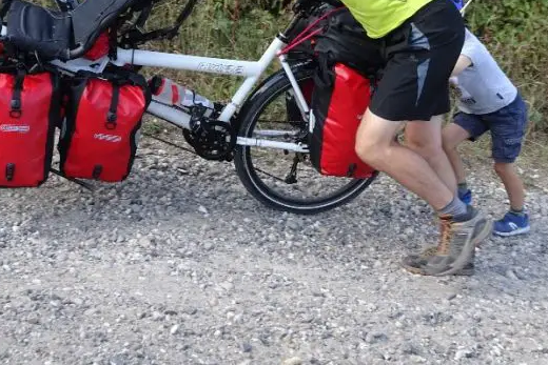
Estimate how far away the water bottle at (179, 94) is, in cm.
435.2
